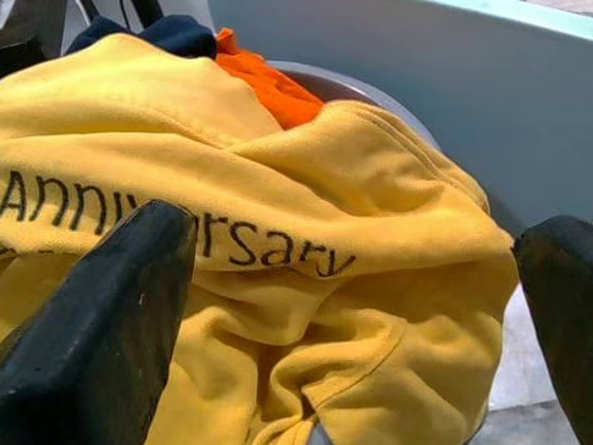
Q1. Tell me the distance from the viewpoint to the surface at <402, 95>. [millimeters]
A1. 380 millimeters

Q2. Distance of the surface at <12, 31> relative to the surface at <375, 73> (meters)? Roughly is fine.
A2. 0.77 meters

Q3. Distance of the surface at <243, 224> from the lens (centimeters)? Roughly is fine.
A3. 21 centimeters

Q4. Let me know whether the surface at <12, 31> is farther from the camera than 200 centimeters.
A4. No

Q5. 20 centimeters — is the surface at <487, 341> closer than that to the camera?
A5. No

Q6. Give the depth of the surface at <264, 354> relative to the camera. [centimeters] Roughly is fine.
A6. 23 centimeters

